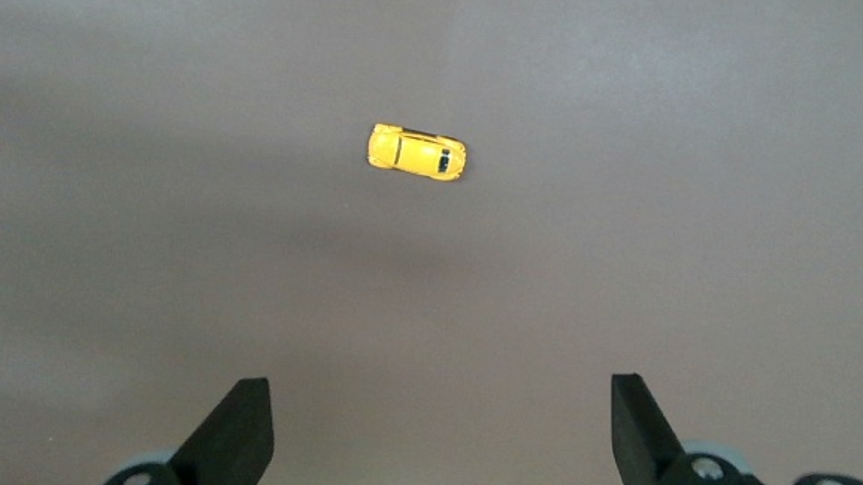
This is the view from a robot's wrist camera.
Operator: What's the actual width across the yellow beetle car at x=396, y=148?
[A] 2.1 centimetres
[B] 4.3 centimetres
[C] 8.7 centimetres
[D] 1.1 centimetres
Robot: [B]
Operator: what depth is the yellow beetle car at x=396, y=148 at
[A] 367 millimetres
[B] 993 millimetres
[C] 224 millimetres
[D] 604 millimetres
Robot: [D]
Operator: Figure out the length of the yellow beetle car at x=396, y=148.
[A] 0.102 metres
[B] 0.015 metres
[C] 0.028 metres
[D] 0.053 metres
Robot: [A]
